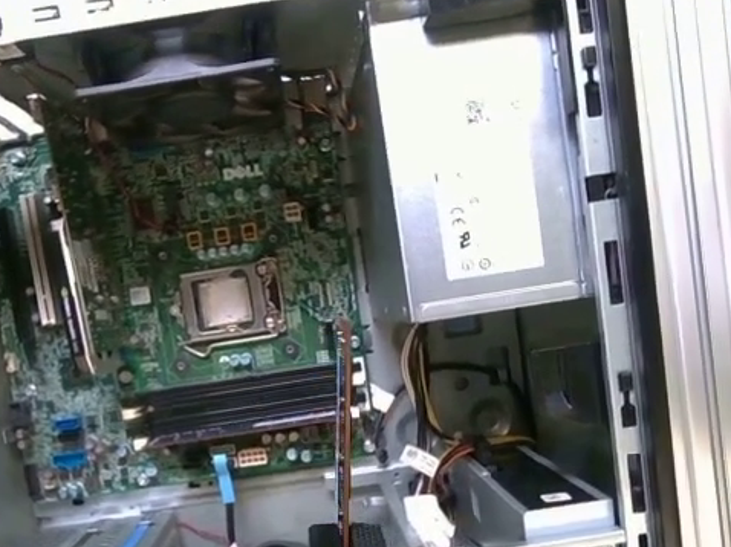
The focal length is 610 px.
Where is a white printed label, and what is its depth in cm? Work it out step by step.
Pixel: (484, 184)
Endpoints: (475, 102), (495, 273)
Apparent size = sqrt((495 - 475)^2 + (273 - 102)^2) = 172 px
Actual size: about 7.4 cm
Distance = focal length * actual size / apparent size = 610 * 7.4 / 172 = 26.2 cm
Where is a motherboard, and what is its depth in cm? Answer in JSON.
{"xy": [175, 283], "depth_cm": 40.6}
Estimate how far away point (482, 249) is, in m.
0.26
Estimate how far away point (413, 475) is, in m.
0.42
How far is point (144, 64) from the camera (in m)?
0.26
